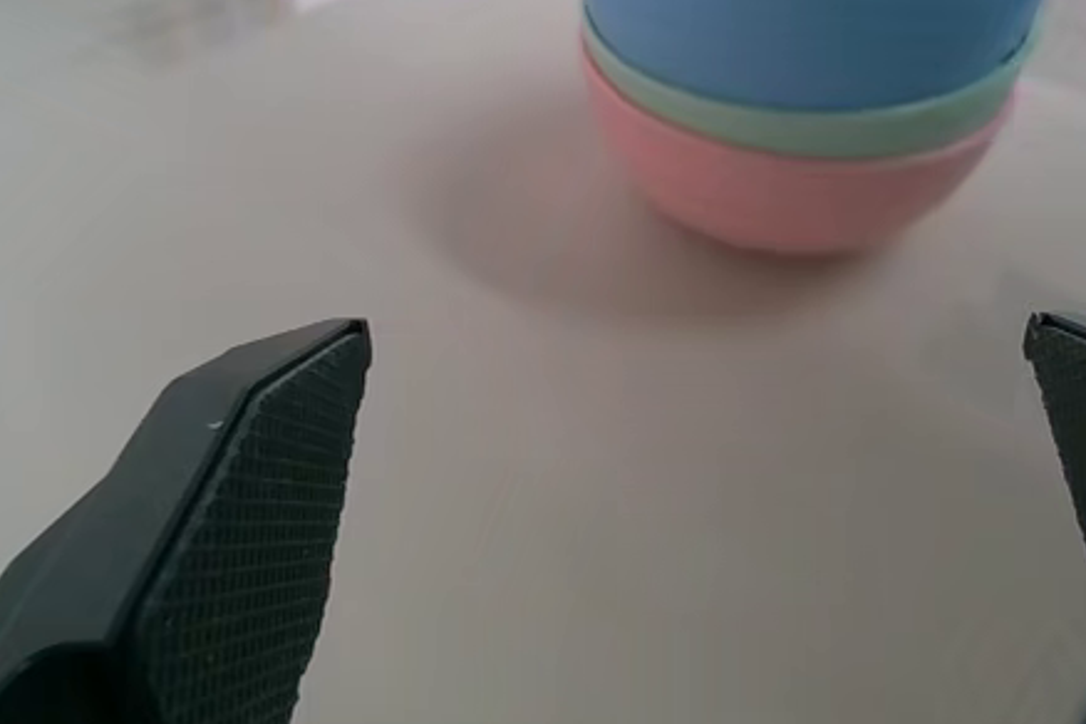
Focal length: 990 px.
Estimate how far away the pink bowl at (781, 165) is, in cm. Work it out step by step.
Real size: about 9.3 cm
Endpoints: (616, 151), (959, 181)
Size in the image = sqrt((959 - 616)^2 + (181 - 151)^2) = 344 px
Distance from the camera = focal length * real size / size in the image = 990 * 9.3 / 344 = 26.8 cm
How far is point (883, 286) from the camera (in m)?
0.293
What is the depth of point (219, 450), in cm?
7.0
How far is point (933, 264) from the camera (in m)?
0.301
